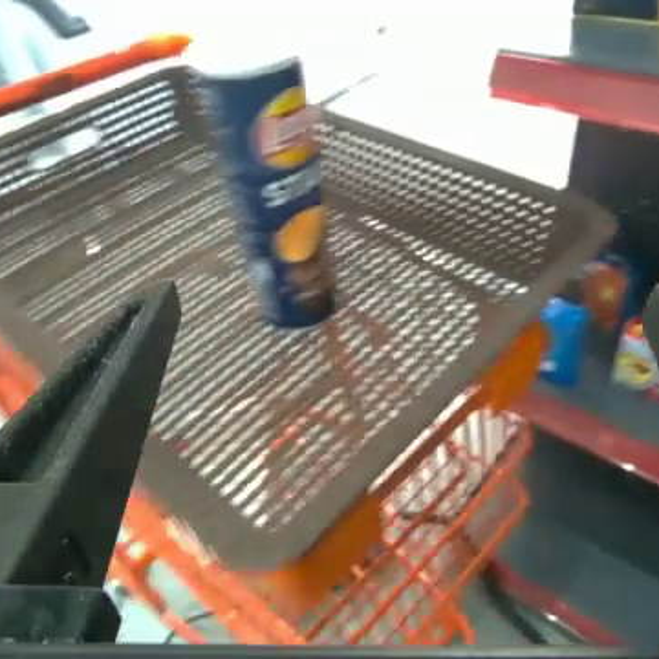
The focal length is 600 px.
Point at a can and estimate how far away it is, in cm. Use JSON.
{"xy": [264, 119], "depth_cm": 36.0}
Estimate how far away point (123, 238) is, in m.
0.564
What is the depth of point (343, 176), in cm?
55.0
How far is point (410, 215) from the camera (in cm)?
52.2
